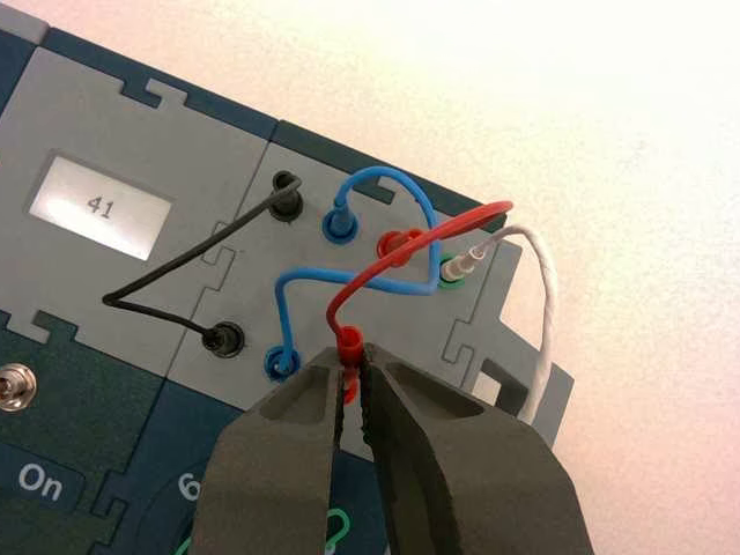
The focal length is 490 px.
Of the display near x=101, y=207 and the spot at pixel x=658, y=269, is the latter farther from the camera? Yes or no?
Yes.
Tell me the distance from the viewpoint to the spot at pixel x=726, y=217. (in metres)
Around 0.328 meters.
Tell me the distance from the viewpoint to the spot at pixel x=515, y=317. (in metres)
Around 0.305 meters.
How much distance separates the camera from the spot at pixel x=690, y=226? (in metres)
Around 0.324 meters.
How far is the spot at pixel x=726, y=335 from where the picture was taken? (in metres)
Around 0.320 meters.
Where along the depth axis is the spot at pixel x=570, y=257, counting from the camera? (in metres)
Around 0.310 meters.
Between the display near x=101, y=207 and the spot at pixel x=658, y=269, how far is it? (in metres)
Around 0.313 meters.
